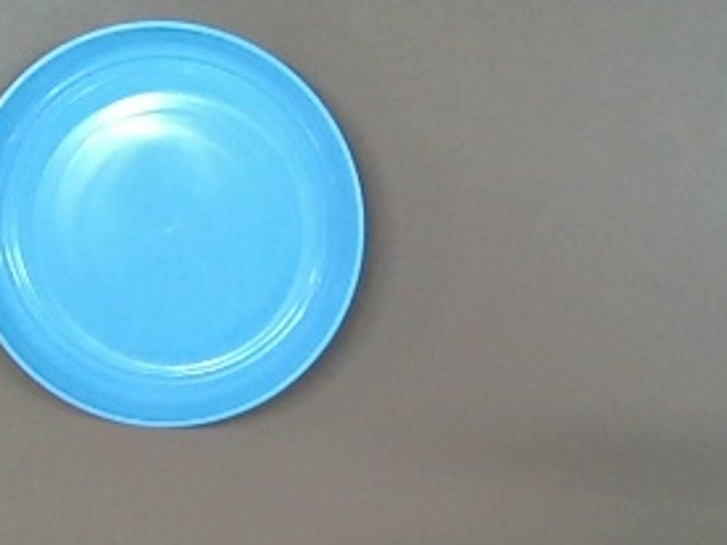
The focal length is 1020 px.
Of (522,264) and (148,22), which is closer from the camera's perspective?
(148,22)

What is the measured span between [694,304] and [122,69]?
1.043ft

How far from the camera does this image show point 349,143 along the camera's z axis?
1.729 feet

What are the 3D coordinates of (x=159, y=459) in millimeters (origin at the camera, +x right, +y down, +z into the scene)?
(-109, 100, 534)

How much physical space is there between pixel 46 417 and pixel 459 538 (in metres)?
0.232

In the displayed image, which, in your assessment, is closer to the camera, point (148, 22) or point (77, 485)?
point (148, 22)

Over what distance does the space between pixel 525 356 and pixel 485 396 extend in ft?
0.096

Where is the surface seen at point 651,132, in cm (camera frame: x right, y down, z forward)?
(14.6, -7.0, 53.9)

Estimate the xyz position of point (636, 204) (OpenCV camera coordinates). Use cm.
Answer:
(14.0, -3.4, 54.2)

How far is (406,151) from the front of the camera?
53.0 cm

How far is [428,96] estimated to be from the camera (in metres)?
0.529

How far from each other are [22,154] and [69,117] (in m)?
0.030

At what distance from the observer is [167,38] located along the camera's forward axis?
0.501 m

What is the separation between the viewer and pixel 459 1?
52.6cm

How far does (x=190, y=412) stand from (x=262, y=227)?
10.1 cm

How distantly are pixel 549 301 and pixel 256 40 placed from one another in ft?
0.659

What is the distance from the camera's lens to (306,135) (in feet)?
1.683

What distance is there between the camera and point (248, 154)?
516 mm

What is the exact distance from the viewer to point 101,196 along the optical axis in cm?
51.4

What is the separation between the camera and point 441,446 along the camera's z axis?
545 mm
